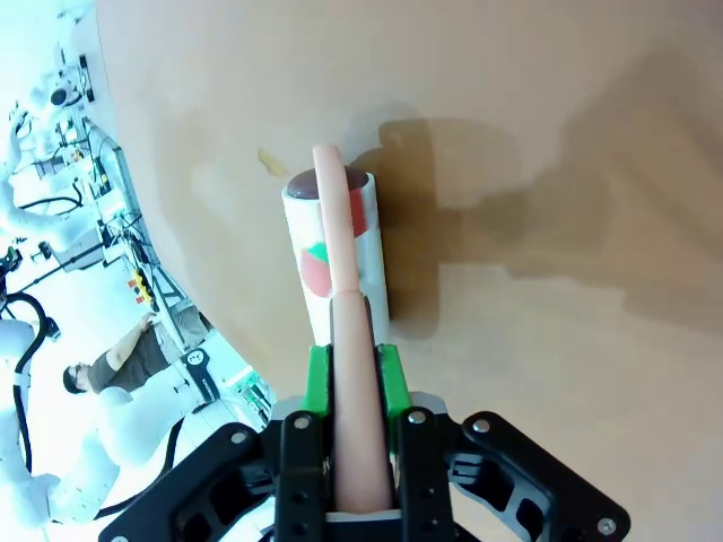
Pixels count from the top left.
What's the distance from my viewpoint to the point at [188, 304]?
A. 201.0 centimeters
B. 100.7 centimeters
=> A.
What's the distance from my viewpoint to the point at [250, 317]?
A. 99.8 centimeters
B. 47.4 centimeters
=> B.
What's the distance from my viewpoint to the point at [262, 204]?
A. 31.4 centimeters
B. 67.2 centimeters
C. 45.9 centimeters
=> A.
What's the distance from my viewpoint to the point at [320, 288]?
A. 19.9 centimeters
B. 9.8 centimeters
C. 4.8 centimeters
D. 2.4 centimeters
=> A.
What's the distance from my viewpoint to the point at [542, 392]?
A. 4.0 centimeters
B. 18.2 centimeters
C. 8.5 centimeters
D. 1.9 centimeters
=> B.
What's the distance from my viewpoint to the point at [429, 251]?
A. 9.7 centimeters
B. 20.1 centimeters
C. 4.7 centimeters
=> B.
